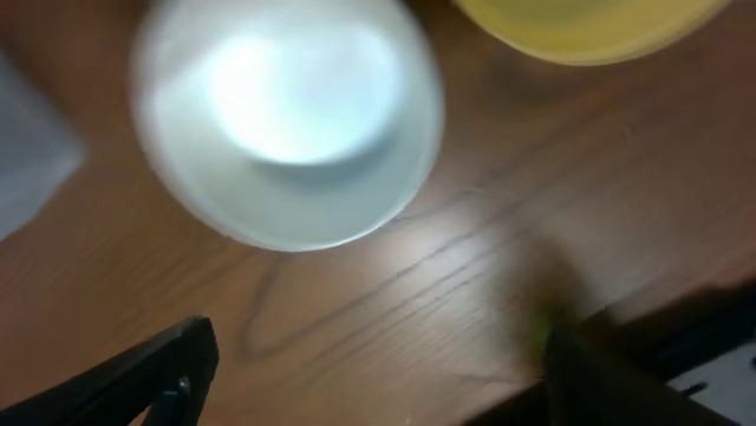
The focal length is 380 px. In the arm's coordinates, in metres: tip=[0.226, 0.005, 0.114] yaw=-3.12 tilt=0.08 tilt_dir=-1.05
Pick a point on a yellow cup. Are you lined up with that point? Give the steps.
Yellow cup: at (568, 31)
Where the gripper would land: (385, 194)
Gap right in the picture ≈ 0.086 m
Gap up in the picture ≈ 0.083 m
Picture right, in the arm's axes = (cos(yaw), sin(yaw)) = (cos(-3.12), sin(-3.12)) = (-1.000, -0.022)
Picture up, in the arm's axes = (-sin(yaw), cos(yaw)) = (0.022, -1.000)
Move = gap right × picture right + gap up × picture up = 0.086 × (-1.000, -0.022) + 0.083 × (0.022, -1.000) = (-0.084, -0.085) m
New position = tip + move = (0.226, 0.005) + (-0.084, -0.085) = (0.142, -0.080) m
Length of the move = √((-0.084)² + (-0.085)²) = 0.120 m
Lined up (within 0.02 m)? 0.120 ≥ 0.02, so no
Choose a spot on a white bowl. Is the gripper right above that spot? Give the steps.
White bowl: at (298, 201)
Where the gripper would land: (385, 194)
Gap right in the picture ≈ -0.049 m
Gap up in the picture ≈ -0.005 m
Picture right, in the arm's axes = (cos(yaw), sin(yaw)) = (cos(-3.12), sin(-3.12)) = (-1.000, -0.022)
Picture up, in the arm's axes = (-sin(yaw), cos(yaw)) = (0.022, -1.000)
Move = gap right × picture right + gap up × picture up = -0.049 × (-1.000, -0.022) + (-0.005) × (0.022, -1.000) = (0.049, 0.006) m
New position = tip + move = (0.226, 0.005) + (0.049, 0.006) = (0.275, 0.011) m
Length of the move = √(0.049² + 0.006²) = 0.049 m
Lined up (within 0.02 m)? 0.049 ≥ 0.02, so no
